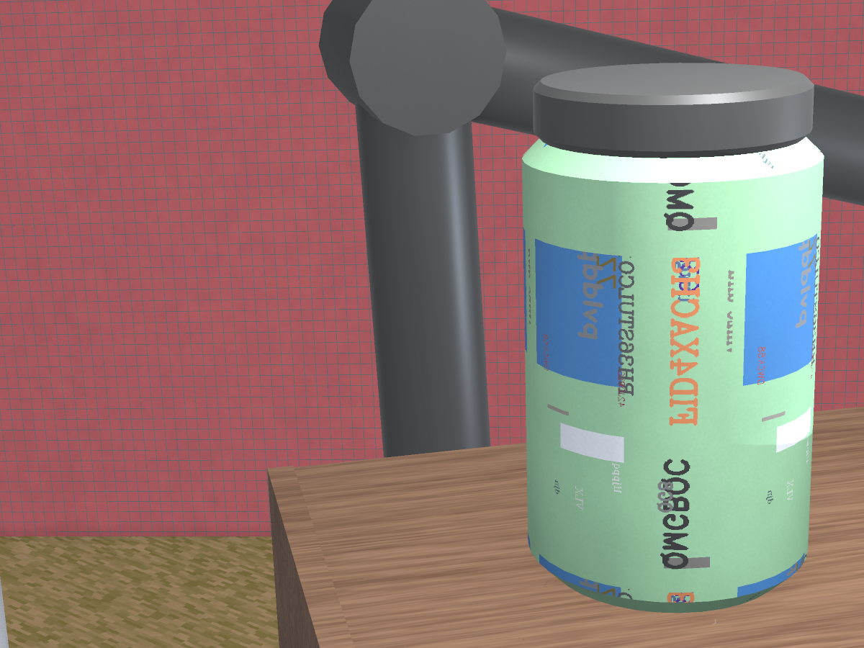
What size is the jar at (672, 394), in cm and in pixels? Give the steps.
Physical size ~ 14.6 cm
Edges: (672, 63), (672, 612)
Apparent size = 612 - 63 = 549 px
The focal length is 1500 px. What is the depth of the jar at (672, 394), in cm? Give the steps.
Distance from the camera = focal length * physical size / apparent size = 1500 * 14.6 / 549 = 39.9 cm
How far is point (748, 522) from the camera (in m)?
0.381
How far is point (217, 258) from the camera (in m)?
3.831
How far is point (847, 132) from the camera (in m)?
0.661
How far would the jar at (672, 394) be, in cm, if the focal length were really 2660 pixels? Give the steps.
Distance from the camera = focal length * physical size / apparent size = 2660 * 14.6 / 549 = 70.7 cm
